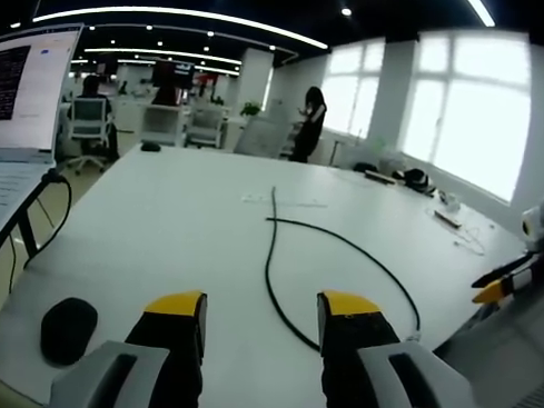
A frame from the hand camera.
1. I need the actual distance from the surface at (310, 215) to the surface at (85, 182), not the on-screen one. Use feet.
Estimated: 9.2 ft.
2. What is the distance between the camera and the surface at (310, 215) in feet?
It's 2.2 ft away.
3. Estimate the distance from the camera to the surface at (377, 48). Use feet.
The surface at (377, 48) sits about 9.5 ft away.
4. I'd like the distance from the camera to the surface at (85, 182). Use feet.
The camera is 7.2 ft from the surface at (85, 182).
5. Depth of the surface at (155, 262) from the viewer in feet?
I'd estimate 1.2 ft.
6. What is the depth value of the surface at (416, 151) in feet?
Estimated at 8.1 ft.
